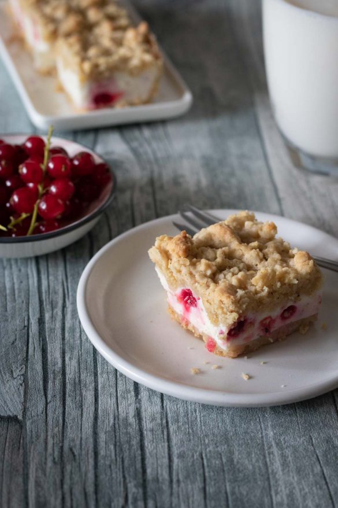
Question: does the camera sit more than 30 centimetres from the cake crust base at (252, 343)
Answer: yes

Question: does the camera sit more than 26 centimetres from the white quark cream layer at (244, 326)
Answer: yes

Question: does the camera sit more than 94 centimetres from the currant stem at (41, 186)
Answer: no

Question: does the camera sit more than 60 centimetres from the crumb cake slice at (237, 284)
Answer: no

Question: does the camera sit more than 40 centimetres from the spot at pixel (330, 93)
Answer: yes

